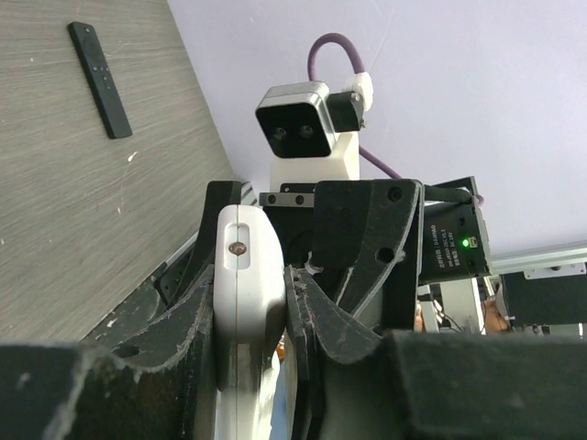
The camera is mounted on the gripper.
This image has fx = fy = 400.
[request] camera distance: the spot at 167,176 less than the spot at 277,199? Return a boolean.
[reply] False
[request] Depth to the spot at 312,179, please. A rough figure will do. Use a full sentence.
[reply] From the lens, the spot at 312,179 is about 0.26 m away.
[request] am i right that the spot at 479,373 is further from camera than the spot at 162,350
Return a boolean.
[reply] False
[request] Determine whether the spot at 46,214 or the spot at 246,359 is closer to the camera. Use a full sentence.
[reply] Between the spot at 46,214 and the spot at 246,359, the one closer to the camera is the spot at 246,359.
[request] Find the real distance, not the image one, between the spot at 277,199 and the spot at 167,176. A rough figure will do. Use a full sentence.
[reply] distance from the spot at 277,199 to the spot at 167,176 is roughly 0.41 m
